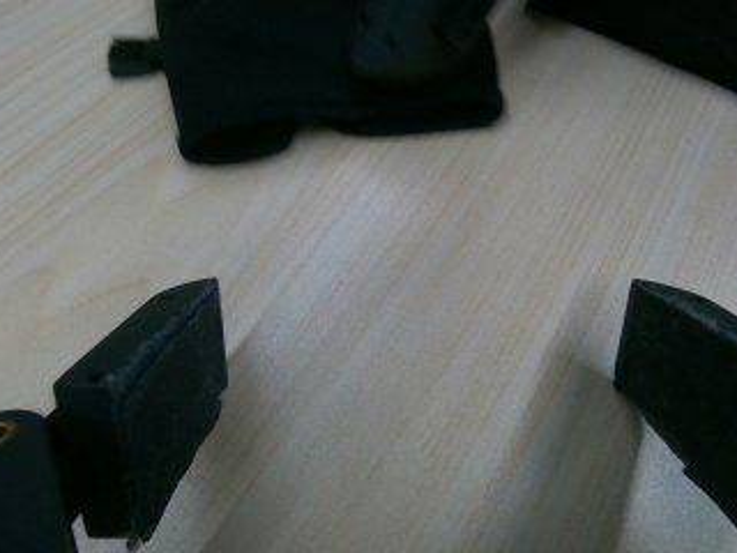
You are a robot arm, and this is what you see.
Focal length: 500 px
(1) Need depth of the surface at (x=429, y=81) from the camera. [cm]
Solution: approximately 13.3 centimeters
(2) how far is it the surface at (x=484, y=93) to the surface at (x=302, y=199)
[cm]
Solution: approximately 5.8 centimeters
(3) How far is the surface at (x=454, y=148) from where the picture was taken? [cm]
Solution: approximately 13.4 centimeters
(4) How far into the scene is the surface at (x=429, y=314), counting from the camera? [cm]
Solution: approximately 11.2 centimeters
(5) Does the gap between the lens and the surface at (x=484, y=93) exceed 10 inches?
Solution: no
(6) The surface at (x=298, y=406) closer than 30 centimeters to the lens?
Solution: yes
